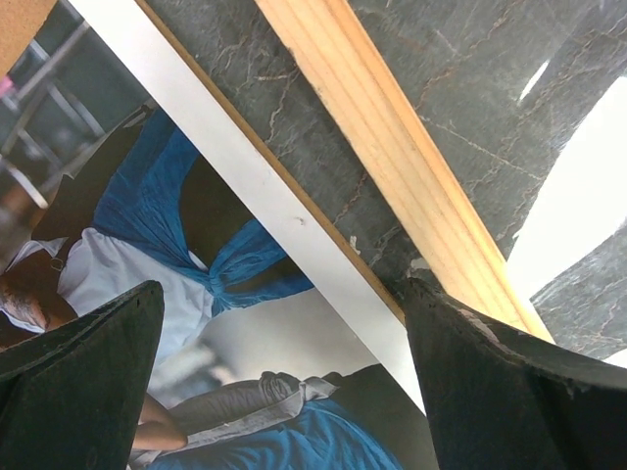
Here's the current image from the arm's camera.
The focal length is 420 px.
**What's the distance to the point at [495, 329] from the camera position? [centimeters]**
around 9.9 cm

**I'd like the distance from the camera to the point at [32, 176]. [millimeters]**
around 151 mm

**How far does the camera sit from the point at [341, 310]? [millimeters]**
around 156 mm

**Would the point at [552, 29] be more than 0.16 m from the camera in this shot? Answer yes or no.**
no

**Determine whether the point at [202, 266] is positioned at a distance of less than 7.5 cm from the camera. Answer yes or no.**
no

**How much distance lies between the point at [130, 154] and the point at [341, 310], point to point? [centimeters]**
around 9.3 cm

